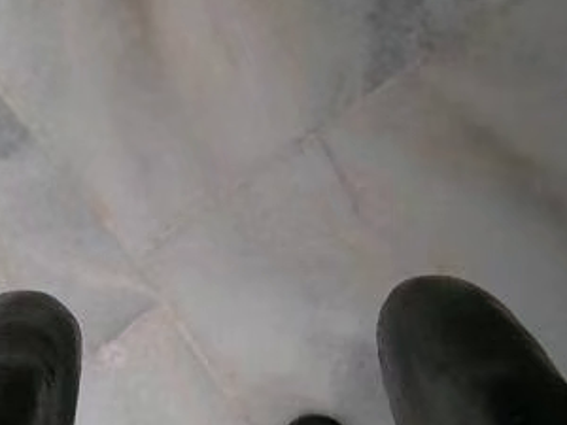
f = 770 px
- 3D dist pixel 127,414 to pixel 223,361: 9.1 centimeters
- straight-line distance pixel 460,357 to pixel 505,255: 60.7 centimeters
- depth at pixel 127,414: 61.7 centimeters
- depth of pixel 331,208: 66.0 centimeters
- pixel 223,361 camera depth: 63.2 centimeters
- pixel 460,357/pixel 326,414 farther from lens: Pixel 326,414
